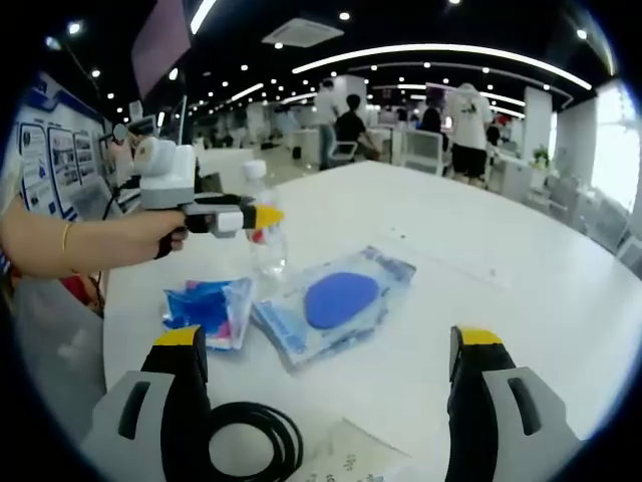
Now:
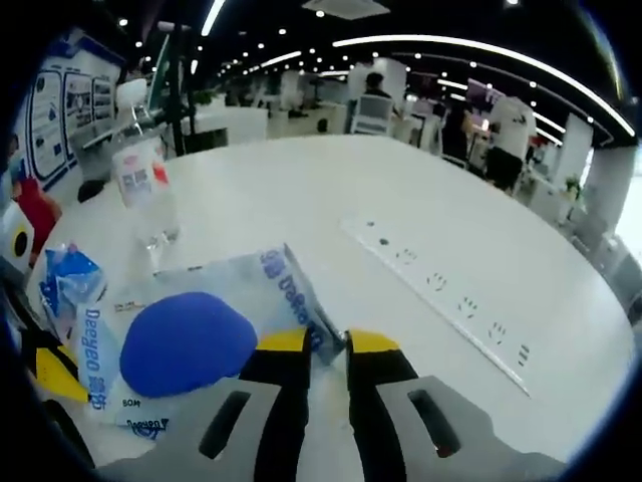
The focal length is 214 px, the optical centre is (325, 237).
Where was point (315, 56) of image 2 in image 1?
[277, 85]
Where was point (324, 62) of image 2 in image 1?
[285, 90]
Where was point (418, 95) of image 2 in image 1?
[381, 105]
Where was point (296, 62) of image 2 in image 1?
[259, 94]
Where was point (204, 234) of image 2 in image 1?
[305, 251]
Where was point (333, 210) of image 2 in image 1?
[370, 224]
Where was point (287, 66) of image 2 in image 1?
[250, 99]
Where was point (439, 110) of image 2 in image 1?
[403, 116]
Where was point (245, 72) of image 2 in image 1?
[211, 111]
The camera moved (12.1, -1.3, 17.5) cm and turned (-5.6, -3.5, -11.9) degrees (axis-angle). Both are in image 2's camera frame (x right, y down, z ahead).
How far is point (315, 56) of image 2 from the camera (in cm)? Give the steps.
Match in image 1: (277, 85)
Lens distortion: too large to triangulate
Depth by eye ≈ 362.7 cm
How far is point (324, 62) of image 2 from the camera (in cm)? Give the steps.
Match in image 1: (285, 90)
Lens distortion: too large to triangulate
Depth by eye ≈ 370.9 cm
